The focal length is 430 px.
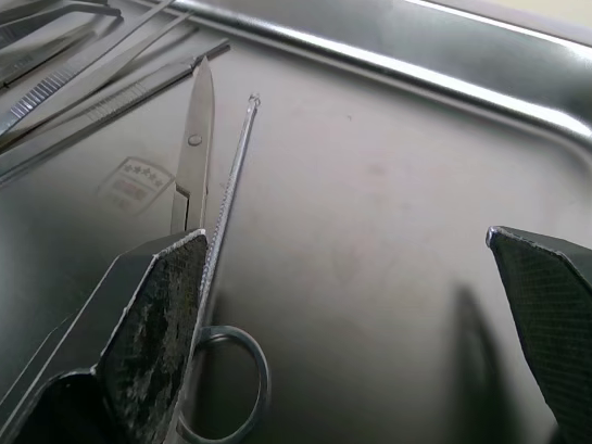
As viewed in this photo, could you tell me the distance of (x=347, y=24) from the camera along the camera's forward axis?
0.149 m

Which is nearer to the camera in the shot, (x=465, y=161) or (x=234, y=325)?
(x=234, y=325)

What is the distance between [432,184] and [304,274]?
0.048 meters

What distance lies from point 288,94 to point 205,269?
70 millimetres

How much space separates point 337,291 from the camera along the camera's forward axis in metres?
0.108

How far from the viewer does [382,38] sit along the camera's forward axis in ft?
0.481

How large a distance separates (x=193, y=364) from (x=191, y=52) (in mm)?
118

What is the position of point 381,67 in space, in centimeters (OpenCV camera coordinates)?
(3.1, -5.6, 15.2)

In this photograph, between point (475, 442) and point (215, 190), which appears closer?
point (475, 442)

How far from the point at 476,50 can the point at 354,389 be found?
109 mm

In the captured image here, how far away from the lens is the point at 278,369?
0.097 m

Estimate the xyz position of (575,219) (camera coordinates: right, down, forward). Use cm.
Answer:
(7.7, -0.1, 11.5)

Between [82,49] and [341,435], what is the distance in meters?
0.163

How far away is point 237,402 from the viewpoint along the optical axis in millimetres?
95

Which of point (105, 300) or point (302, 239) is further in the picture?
point (302, 239)

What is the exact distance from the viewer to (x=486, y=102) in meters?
0.141

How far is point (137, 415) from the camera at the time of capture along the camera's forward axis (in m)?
0.065

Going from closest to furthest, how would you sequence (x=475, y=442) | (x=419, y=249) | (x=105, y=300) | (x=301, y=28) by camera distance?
(x=105, y=300) → (x=475, y=442) → (x=419, y=249) → (x=301, y=28)

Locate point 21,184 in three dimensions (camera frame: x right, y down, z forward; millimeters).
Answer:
(-82, -11, 128)

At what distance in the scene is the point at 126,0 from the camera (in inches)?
7.12

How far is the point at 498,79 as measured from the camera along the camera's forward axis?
0.136 meters

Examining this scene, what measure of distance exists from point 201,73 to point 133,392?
0.122 meters

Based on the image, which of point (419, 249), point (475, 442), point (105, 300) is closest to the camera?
point (105, 300)
